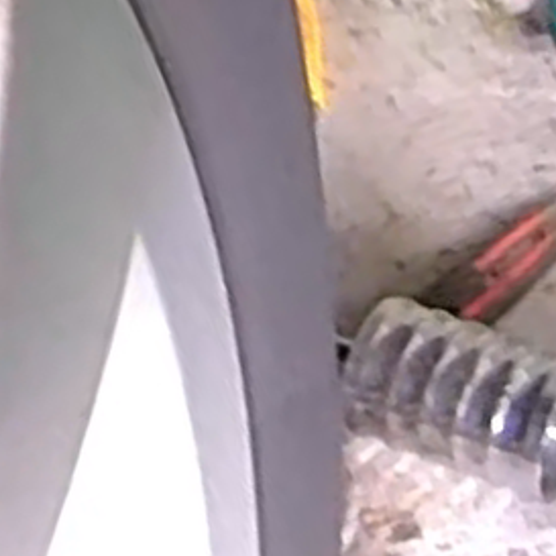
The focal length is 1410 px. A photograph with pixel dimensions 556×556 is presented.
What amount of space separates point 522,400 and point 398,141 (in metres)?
0.273

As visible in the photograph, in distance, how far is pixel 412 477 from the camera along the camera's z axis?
64.8 centimetres

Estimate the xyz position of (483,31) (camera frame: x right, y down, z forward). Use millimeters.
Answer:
(131, -157, 896)

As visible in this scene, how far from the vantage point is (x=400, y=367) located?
61.6 centimetres

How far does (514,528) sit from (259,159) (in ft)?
1.153

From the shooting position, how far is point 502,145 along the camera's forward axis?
0.816m

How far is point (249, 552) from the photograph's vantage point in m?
0.356

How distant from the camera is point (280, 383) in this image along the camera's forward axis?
1.171 feet

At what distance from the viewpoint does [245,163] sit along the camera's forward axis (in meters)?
0.309

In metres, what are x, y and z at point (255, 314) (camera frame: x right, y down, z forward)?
(-0.005, 0.009, 0.333)

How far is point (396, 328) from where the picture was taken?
62.5cm

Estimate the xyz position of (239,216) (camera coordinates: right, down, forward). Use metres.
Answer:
(-0.008, -0.013, 0.313)

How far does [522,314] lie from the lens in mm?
715

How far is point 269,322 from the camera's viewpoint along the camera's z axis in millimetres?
342
